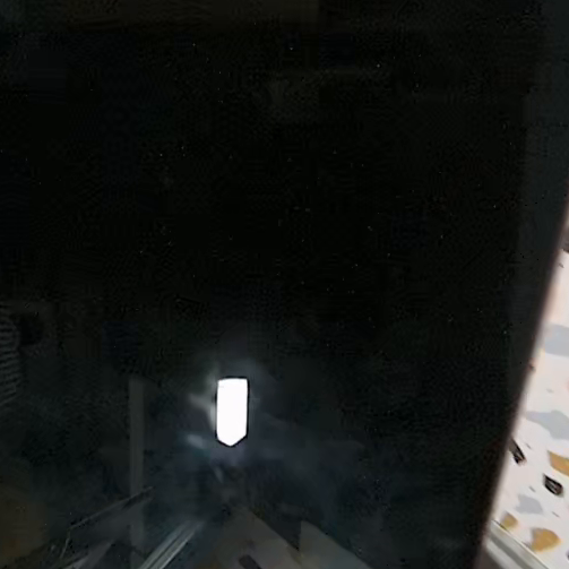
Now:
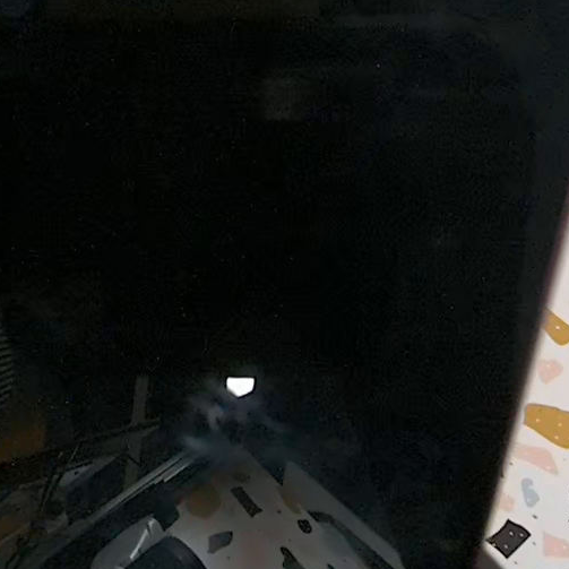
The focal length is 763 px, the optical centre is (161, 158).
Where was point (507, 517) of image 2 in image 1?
out of view
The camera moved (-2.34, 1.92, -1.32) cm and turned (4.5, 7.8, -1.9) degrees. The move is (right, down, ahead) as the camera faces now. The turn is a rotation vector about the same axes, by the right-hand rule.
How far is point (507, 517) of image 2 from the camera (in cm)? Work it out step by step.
Match in image 1: out of view, so can't triangulate
Depth by eye ~ 71.6 cm
